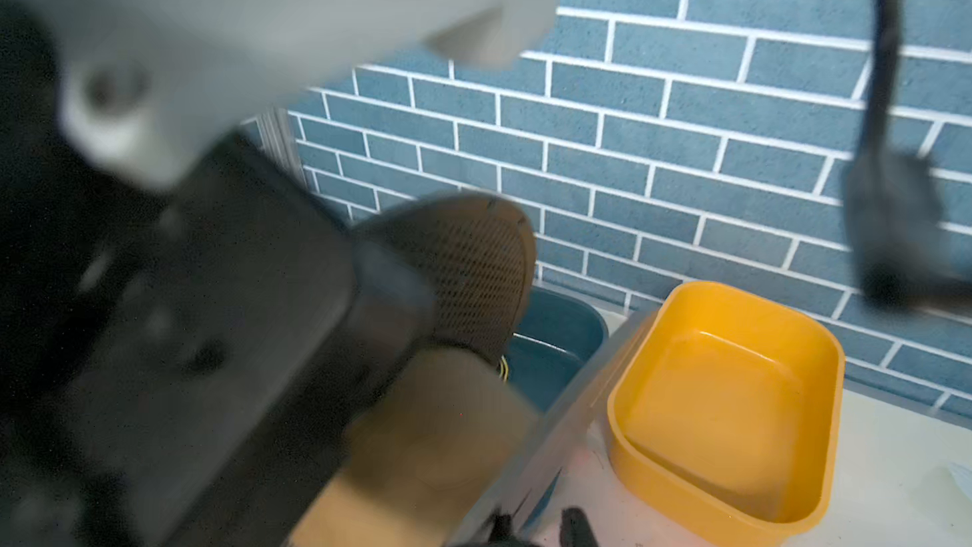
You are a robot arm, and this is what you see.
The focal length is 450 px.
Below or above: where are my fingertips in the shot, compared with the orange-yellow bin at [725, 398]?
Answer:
below
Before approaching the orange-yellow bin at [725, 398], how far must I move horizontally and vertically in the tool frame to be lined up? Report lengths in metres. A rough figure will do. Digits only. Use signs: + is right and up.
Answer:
[+0.20, -0.22]
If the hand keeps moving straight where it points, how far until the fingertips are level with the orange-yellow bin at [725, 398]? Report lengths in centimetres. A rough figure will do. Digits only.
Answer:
29
